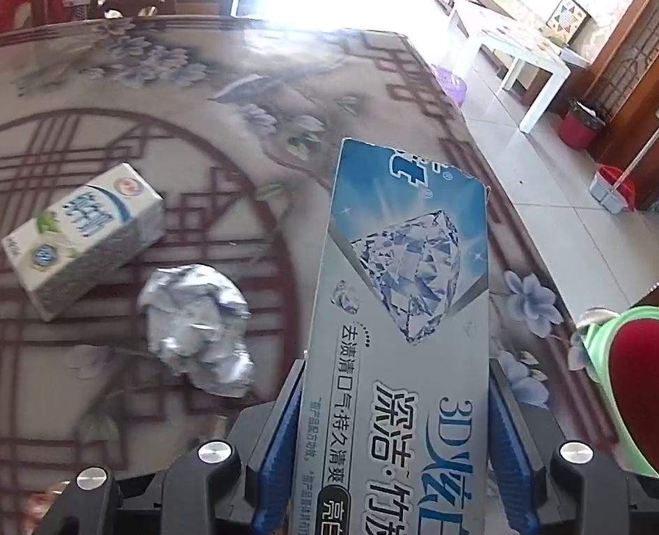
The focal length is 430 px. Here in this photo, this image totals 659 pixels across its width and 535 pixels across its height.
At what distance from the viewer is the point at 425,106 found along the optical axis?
0.48 meters

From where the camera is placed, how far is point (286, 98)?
432mm

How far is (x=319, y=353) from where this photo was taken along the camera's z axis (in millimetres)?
100

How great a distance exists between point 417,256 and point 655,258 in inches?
88.46

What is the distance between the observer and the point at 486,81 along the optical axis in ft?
7.68

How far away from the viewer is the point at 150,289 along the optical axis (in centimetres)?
22.7

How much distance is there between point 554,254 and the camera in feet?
4.97

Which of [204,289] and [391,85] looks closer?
[204,289]

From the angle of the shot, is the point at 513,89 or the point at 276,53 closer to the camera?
the point at 276,53

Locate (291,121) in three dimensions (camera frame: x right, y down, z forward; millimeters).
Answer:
(-40, -145, 410)

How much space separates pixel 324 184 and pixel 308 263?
86 mm

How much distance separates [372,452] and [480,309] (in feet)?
0.16

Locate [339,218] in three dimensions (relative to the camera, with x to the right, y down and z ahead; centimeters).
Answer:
(0.3, -1.3, 11.4)

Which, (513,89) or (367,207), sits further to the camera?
(513,89)

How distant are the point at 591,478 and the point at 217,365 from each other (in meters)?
0.20

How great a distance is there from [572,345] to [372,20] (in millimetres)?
2762

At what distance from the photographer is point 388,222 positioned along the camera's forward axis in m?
0.12

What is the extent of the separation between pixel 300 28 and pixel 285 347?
48.0 centimetres

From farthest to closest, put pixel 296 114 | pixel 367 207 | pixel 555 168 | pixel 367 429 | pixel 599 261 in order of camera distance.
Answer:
pixel 555 168 → pixel 599 261 → pixel 296 114 → pixel 367 207 → pixel 367 429

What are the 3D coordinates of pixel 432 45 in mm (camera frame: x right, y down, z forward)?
(628, -1456, 2471)

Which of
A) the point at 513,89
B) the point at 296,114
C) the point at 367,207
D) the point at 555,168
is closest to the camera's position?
the point at 367,207

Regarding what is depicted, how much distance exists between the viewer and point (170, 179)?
13.12 inches

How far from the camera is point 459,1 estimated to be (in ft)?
6.46
